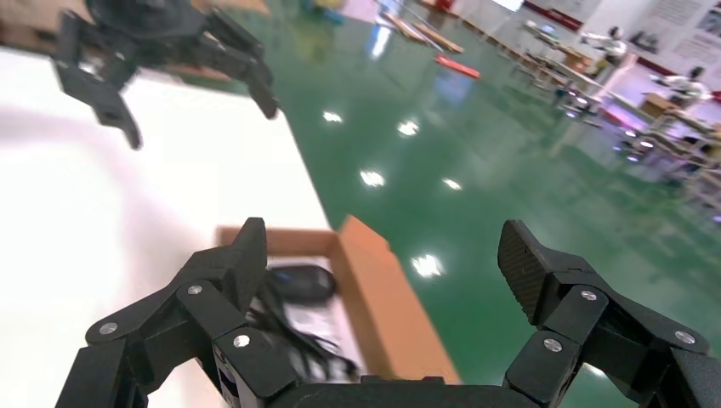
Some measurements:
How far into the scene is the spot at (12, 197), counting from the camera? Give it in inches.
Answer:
Around 18.8in.
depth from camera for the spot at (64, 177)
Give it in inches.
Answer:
20.8in.
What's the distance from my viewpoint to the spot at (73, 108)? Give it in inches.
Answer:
Approximately 25.1in.
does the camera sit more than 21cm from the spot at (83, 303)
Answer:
Yes.
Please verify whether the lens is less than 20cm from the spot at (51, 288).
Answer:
No.
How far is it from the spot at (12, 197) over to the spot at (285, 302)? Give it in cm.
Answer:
approx 38.0cm
